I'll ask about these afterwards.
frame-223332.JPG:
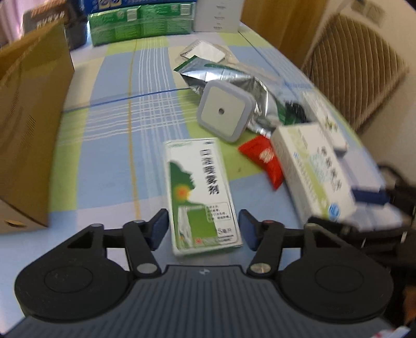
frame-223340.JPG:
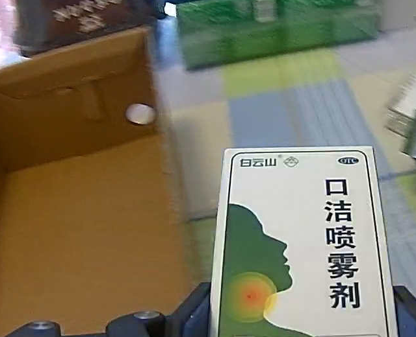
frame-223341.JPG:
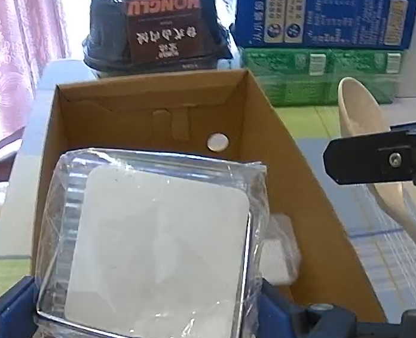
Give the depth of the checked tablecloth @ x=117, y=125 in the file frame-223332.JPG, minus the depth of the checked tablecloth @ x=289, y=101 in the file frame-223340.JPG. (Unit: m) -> -0.306
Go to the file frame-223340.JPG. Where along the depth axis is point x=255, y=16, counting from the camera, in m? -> 0.579
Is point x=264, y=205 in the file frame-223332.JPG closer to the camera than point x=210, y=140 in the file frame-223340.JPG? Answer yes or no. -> yes
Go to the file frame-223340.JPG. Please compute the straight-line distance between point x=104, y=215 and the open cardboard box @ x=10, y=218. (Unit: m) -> 0.110
